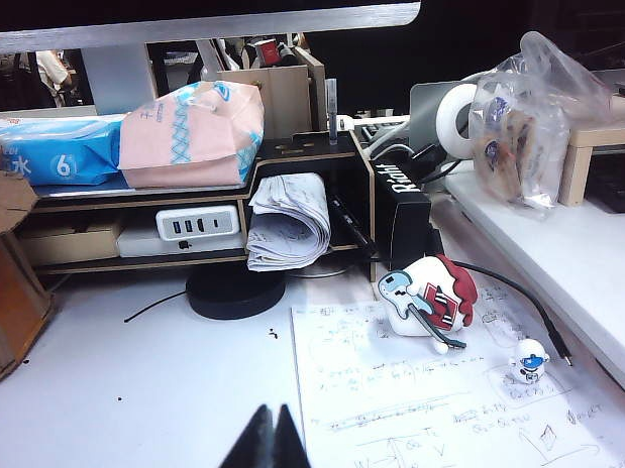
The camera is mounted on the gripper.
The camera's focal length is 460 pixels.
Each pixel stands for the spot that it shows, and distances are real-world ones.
| Euclidean distance the spot at (322,359) to the spot at (15,261) | 27.9 cm. |
| the spot at (367,25) observed depth | 45.1 cm. |
| distance between the spot at (367,25) and the spot at (9,275) | 39.5 cm. |
